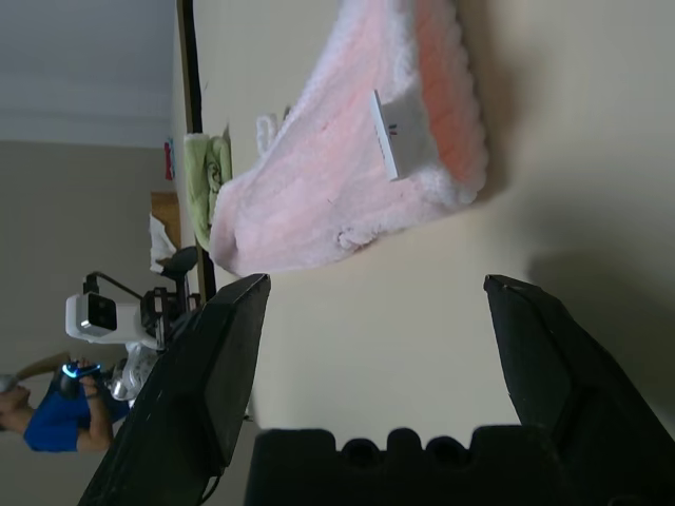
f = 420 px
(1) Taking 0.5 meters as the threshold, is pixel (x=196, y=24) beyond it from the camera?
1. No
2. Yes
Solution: 2
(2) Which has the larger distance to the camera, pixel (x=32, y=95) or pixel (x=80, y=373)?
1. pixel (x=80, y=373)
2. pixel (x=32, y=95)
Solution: 2
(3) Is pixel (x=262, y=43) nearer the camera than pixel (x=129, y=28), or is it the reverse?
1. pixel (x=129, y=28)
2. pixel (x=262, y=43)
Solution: 2
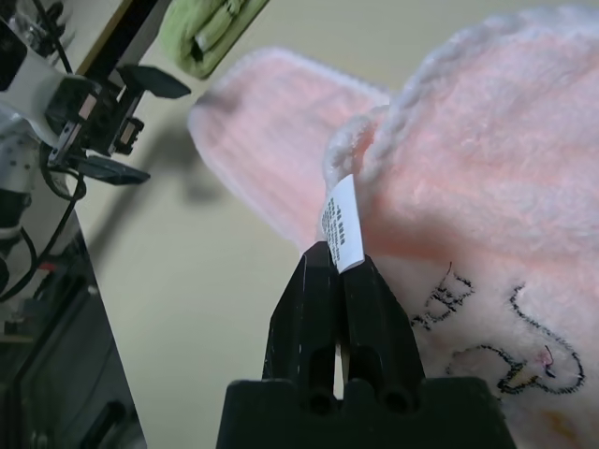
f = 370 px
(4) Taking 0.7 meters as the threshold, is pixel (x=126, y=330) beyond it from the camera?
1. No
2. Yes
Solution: 1
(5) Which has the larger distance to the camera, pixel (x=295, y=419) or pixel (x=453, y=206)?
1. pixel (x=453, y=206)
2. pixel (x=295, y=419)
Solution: 1
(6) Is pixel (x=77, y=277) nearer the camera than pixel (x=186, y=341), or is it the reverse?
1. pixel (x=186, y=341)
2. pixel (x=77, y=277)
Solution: 1
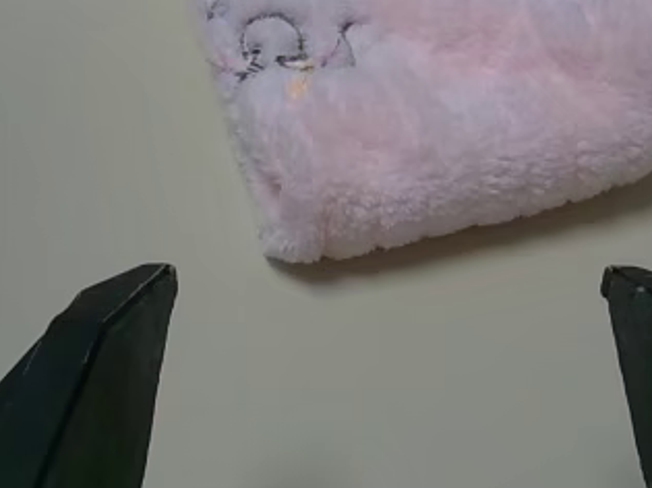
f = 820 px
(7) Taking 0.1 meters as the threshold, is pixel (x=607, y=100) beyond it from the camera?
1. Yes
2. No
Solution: 1
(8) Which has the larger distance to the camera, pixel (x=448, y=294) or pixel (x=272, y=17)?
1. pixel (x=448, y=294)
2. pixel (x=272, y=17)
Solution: 2
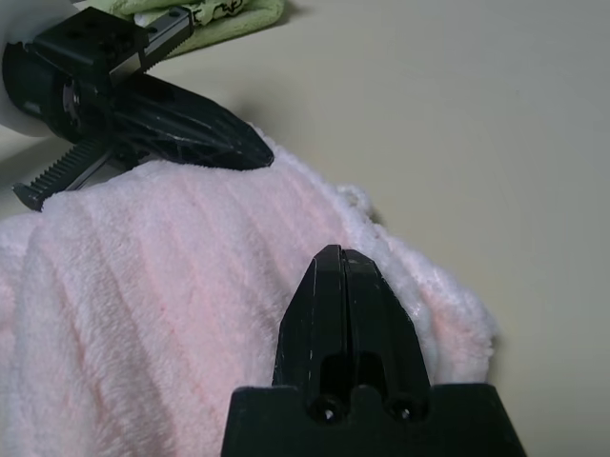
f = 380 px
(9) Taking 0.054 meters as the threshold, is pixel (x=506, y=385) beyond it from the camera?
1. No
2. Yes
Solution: 2
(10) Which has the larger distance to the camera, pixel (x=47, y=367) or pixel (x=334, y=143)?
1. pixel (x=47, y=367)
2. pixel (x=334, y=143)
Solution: 2
